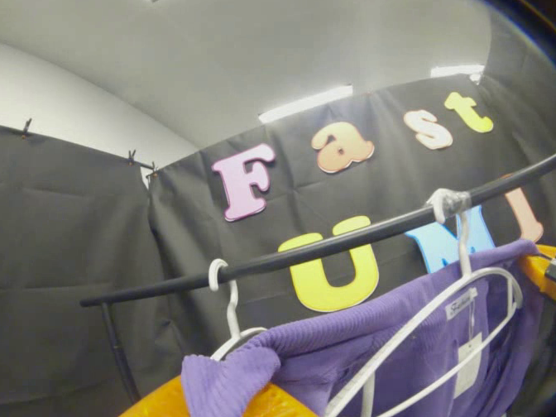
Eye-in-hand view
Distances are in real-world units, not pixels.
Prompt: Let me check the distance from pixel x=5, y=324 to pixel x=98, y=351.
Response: Somewhere around 30.7 cm.

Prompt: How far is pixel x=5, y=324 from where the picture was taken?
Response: About 32.8 cm from the camera.

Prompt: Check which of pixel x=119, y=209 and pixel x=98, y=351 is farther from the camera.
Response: Pixel x=119, y=209, I'd say.

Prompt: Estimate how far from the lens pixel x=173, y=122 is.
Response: Depth: 245.7 cm.

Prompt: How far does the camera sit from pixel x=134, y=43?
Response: The depth is 142.5 cm.

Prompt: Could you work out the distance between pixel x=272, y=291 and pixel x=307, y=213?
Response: I get 33.8 cm.

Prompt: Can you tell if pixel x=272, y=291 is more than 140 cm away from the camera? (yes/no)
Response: no

